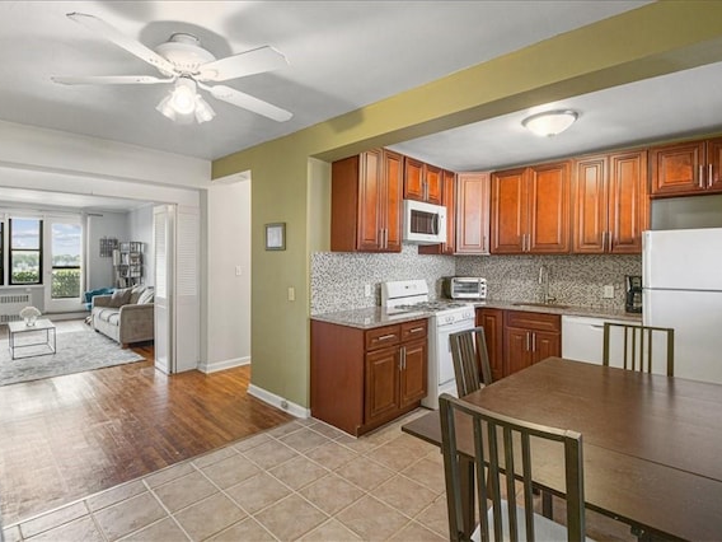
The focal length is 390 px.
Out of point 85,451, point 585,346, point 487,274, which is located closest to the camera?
point 85,451

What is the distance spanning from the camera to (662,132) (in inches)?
126

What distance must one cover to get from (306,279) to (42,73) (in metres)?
2.15

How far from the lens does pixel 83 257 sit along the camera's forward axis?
884cm

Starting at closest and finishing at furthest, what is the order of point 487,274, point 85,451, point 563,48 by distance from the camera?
point 563,48
point 85,451
point 487,274

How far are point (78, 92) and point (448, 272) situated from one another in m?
4.06

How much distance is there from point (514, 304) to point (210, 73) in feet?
12.1

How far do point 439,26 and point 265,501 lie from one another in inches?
105

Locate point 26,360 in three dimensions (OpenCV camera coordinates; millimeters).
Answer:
(-4395, 1177, 5185)

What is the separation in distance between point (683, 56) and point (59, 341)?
812cm

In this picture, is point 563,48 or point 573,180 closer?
point 563,48

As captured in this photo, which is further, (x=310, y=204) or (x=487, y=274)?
(x=487, y=274)

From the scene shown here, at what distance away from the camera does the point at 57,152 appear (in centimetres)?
341

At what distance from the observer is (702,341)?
2.80m

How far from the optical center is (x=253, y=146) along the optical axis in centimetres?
388

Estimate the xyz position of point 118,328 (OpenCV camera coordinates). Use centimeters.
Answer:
(-368, 88, 599)

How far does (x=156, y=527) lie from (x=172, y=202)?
3472 mm

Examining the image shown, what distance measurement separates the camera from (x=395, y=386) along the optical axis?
3238mm

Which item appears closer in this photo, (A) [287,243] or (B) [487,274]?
(A) [287,243]

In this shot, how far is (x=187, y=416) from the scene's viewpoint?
3399mm

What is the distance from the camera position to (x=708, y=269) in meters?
2.79

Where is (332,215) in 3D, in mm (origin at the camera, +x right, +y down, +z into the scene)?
(-254, -496, 3495)

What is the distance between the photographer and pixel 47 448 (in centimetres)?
283
